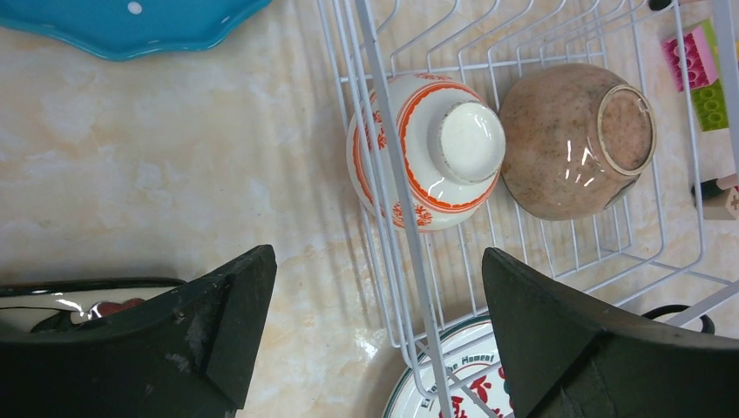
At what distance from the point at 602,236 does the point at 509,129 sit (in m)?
0.194

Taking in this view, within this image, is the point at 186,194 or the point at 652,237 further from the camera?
the point at 652,237

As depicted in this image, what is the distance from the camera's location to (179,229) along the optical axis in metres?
0.237

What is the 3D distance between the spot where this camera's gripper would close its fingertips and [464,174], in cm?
9.5

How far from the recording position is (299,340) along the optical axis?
0.874 feet

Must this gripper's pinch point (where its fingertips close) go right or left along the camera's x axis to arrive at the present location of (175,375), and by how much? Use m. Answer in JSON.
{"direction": "left", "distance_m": 0.042}

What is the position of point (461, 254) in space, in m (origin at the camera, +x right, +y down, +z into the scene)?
(0.073, 0.039, 0.322)

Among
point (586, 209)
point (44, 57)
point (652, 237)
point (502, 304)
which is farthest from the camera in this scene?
point (652, 237)

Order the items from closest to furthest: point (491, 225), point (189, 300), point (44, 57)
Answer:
point (189, 300)
point (44, 57)
point (491, 225)

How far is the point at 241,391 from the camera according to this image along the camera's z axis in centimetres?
11.6

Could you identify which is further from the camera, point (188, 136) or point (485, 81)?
point (485, 81)

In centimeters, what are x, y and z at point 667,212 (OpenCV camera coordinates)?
(34.4, 0.4, 43.8)

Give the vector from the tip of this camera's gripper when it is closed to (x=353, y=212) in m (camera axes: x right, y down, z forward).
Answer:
(-0.017, -0.016, 0.134)

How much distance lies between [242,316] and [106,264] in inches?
6.27

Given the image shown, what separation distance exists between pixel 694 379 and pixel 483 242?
0.285 meters

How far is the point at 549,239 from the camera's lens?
36.2 centimetres

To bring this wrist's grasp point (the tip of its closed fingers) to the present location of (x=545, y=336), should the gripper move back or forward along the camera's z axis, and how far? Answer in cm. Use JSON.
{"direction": "back", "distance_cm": 5.6}

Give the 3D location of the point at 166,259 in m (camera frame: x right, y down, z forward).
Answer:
(-0.131, 0.031, 0.234)

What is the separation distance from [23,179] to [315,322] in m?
0.192

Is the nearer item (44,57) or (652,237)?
(44,57)

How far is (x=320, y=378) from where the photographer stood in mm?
272

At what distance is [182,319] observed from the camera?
81 mm

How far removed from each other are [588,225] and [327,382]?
29.8 cm

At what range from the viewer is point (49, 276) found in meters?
0.210

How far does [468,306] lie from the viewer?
32.4cm

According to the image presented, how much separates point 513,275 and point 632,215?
15.12 inches

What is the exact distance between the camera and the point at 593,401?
0.237 feet
